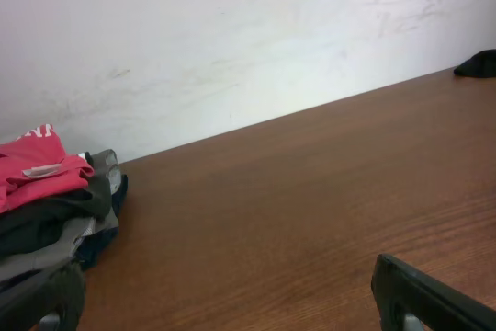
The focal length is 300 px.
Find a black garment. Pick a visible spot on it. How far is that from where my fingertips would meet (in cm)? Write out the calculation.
Where the fingertips would meet: at (227, 271), depth ≈ 9.5 cm
Black garment: at (22, 230), depth ≈ 31.8 cm
Forward = object depth − fingertip depth = 31.8 − 9.5 = 22.3 cm
Right of the fingertips ≈ -22.3 cm
Down from the fingertips ≈ 3.6 cm
Distance = √(forward² + right² + down²) = √(22.3² + (-22.3)² + 3.6²) = 31.7 cm
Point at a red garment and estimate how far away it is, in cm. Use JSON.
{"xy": [0, 182], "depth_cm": 32.4}
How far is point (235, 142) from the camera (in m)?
0.58
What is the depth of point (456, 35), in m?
0.66
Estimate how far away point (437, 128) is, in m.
0.47
